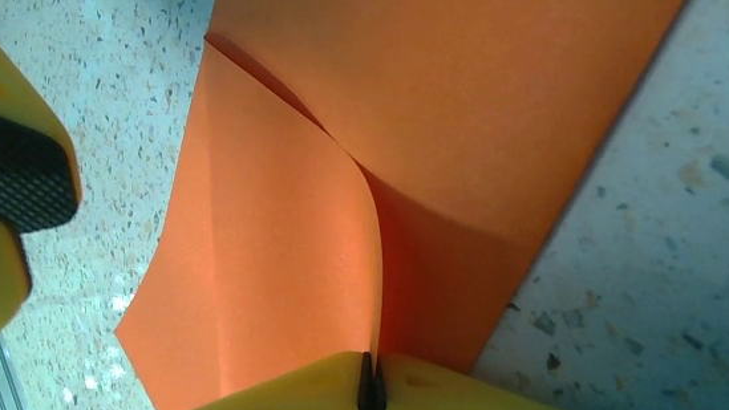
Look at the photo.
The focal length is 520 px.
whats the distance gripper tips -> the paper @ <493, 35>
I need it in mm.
Estimated at 62 mm.
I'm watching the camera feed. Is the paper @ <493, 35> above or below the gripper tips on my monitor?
The paper @ <493, 35> appears above the gripper tips in the image.
